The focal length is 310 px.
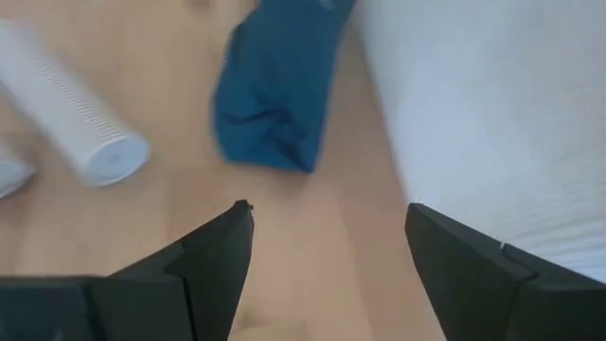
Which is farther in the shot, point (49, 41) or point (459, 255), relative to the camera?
point (49, 41)

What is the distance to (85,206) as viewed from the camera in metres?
0.226

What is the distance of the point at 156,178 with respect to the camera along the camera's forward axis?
24.7 cm

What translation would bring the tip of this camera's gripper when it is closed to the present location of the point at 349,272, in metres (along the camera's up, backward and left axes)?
(-0.061, -0.131, -0.027)

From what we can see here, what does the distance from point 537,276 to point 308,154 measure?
192mm

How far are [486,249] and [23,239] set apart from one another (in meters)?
0.275

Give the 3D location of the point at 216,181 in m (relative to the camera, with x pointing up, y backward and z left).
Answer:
(-0.008, -0.255, 0.071)

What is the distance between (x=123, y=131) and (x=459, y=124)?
23.7 cm

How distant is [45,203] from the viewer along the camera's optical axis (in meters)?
0.223

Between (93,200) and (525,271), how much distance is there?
264mm

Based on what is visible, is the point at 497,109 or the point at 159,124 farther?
the point at 159,124

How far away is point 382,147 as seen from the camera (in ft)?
0.996

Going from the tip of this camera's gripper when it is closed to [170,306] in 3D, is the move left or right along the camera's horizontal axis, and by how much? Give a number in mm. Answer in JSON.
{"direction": "left", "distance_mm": 34}

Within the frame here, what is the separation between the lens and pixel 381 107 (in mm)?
326

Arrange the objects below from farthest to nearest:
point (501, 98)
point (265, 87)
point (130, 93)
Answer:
1. point (130, 93)
2. point (265, 87)
3. point (501, 98)

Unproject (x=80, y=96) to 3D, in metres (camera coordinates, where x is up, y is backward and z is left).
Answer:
(0.056, -0.224, 0.163)

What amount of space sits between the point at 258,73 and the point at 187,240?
0.171 meters

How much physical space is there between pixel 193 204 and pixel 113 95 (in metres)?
0.132

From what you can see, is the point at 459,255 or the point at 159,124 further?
the point at 159,124

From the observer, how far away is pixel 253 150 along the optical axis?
0.249 meters

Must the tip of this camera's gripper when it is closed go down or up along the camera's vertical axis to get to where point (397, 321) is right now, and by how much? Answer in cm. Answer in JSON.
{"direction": "down", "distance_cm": 9.4}

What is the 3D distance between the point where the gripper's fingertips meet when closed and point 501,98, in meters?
0.137

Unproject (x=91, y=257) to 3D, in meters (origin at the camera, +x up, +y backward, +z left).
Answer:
(-0.060, -0.212, 0.147)

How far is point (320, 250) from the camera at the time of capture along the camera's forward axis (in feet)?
0.801

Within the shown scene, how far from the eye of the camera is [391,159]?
29.8 centimetres

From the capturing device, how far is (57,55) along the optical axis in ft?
0.937

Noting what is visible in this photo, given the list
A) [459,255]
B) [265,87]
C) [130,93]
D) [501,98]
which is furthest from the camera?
[130,93]
